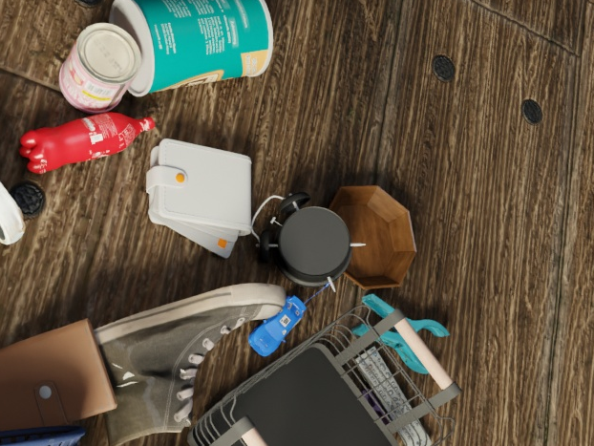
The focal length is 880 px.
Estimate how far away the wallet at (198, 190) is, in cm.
94.0
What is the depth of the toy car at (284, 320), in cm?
94.9
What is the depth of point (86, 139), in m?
0.871
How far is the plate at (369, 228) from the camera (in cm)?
103.6
